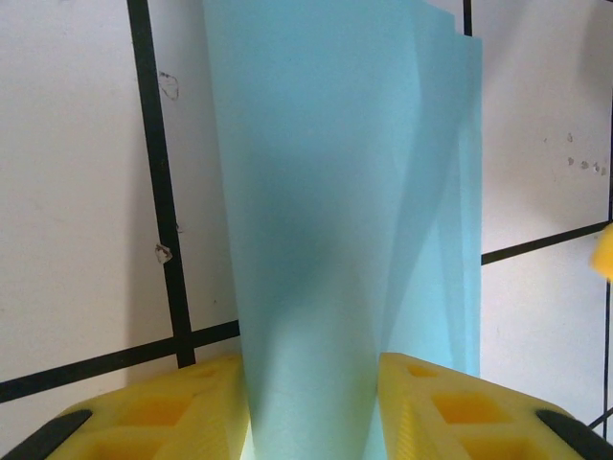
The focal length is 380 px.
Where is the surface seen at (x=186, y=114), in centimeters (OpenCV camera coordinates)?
(-2.6, -2.5, 8.1)

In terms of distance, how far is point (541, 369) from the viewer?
161mm

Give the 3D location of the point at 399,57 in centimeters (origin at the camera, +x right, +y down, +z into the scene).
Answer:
(2.5, -4.7, 10.0)

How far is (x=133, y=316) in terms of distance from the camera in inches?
3.14

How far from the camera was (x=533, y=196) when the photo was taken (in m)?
0.147

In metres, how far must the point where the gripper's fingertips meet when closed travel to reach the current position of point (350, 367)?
0.011

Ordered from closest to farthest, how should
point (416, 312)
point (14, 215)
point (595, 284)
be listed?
point (14, 215)
point (416, 312)
point (595, 284)

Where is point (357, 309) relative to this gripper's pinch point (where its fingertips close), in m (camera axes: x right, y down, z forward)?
(0.012, -0.014, 0.004)

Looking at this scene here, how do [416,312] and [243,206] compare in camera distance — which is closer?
[243,206]

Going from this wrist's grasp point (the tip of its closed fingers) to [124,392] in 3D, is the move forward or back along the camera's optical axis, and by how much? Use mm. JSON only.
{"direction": "back", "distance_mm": 23}

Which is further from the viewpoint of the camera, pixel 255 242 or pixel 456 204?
pixel 456 204

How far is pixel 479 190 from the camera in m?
0.130

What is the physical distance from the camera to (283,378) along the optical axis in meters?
0.091

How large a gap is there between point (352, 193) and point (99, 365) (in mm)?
68

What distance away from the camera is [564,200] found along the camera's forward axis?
15.8 cm

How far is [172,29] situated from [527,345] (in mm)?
166

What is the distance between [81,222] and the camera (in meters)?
0.074

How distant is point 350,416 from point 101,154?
0.086 metres

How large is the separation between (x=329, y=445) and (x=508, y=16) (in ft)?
0.487

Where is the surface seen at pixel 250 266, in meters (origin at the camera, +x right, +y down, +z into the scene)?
(-0.012, 0.008, 0.086)

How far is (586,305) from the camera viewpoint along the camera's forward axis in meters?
0.175

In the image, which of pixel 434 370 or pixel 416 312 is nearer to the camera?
pixel 434 370

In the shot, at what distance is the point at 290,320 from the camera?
89 millimetres

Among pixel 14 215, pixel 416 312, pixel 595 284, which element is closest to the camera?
pixel 14 215

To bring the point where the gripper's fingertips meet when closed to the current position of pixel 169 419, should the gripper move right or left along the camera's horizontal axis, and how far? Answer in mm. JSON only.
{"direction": "left", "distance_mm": 28}
